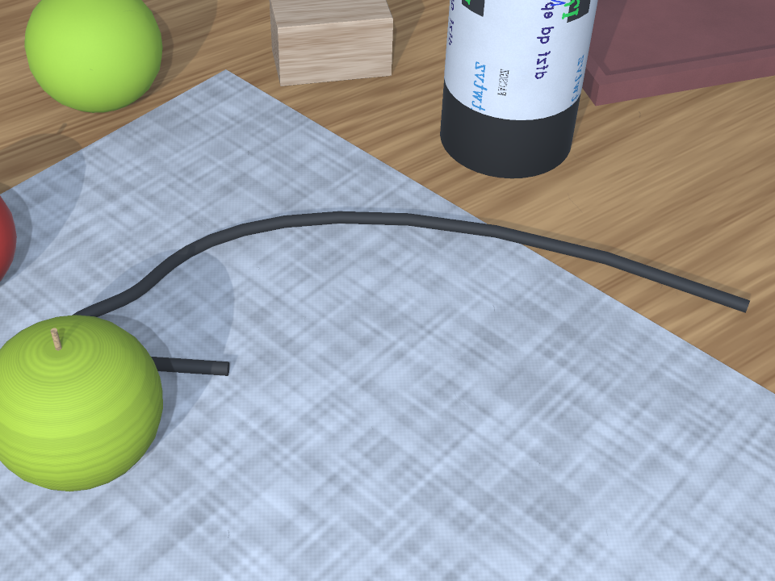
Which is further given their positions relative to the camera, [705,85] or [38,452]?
[705,85]

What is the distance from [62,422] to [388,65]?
1.116 feet

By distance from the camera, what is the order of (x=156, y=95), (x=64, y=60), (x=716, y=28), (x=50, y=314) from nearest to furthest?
1. (x=50, y=314)
2. (x=64, y=60)
3. (x=156, y=95)
4. (x=716, y=28)

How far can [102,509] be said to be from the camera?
0.468m

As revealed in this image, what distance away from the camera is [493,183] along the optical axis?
623 mm

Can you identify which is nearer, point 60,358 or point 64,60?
point 60,358

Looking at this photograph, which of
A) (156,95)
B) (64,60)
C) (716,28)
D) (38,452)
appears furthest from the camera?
(716,28)

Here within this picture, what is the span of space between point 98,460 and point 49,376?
3.8 cm

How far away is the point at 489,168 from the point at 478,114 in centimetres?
3.4

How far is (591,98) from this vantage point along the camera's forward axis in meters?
0.679

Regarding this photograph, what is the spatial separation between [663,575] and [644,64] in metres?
0.360

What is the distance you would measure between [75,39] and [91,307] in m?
0.160

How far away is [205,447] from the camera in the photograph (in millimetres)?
491

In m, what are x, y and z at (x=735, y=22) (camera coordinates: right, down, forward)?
(0.228, -0.175, 0.740)

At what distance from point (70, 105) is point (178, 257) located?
133 mm

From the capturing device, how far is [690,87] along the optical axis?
68.9 centimetres

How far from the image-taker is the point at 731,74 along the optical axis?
0.692 m

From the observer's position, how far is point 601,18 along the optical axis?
2.424 feet

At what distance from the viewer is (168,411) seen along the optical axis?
0.505 m

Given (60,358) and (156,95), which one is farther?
(156,95)

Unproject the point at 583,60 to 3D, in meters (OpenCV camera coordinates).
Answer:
(0.102, -0.121, 0.593)

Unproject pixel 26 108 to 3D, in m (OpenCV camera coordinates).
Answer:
(-0.210, -0.106, 0.659)

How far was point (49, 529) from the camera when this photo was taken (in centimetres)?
46.0
